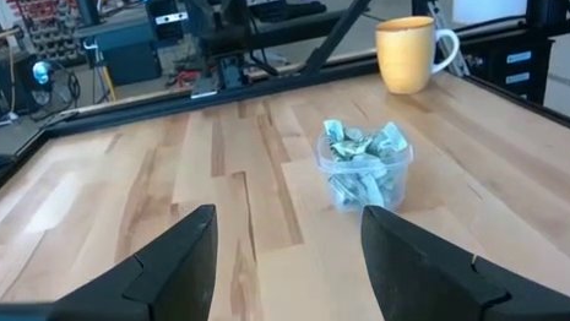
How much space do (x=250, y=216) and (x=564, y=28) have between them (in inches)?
28.84

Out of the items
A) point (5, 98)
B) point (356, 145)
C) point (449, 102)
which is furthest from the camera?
point (5, 98)

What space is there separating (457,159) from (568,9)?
540mm

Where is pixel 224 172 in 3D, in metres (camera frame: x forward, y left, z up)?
(0.485, 0.075, -0.014)

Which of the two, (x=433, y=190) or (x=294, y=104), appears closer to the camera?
(x=433, y=190)

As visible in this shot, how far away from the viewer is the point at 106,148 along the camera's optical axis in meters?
0.60

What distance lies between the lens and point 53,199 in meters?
0.49

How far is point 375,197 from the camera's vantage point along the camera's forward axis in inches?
14.22

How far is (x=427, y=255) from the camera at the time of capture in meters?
0.08

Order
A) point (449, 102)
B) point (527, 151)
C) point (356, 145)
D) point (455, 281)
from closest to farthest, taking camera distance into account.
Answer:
point (455, 281) < point (356, 145) < point (527, 151) < point (449, 102)

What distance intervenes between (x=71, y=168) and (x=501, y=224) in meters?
0.54

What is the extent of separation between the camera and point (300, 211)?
15.70 inches

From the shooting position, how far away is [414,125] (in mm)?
521

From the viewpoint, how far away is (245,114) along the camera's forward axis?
0.63 m

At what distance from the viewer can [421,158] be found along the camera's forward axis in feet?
1.48

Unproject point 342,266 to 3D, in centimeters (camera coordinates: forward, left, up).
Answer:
(32.9, -4.6, -8.6)

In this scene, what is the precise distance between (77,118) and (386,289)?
77.4cm

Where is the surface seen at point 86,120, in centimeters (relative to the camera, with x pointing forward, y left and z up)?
(69.7, 36.3, 7.3)

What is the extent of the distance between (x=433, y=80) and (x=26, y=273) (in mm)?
605

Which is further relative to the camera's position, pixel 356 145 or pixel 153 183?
pixel 153 183

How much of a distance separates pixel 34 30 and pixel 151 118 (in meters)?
3.56

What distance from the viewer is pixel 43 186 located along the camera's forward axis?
524 millimetres

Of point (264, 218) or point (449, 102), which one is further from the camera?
point (449, 102)
